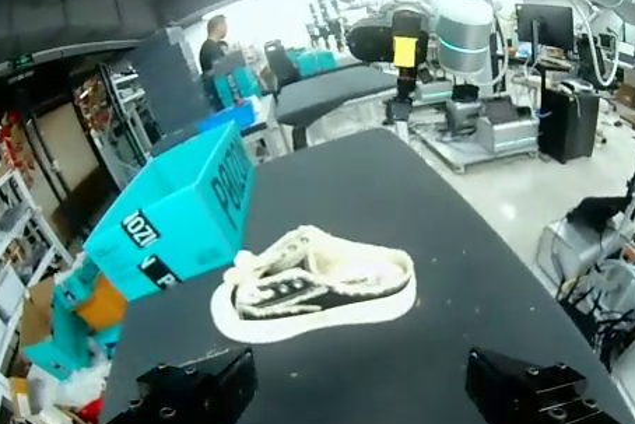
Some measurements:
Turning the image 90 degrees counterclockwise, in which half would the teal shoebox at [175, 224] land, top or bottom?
bottom

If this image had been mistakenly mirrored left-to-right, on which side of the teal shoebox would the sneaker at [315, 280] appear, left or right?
left

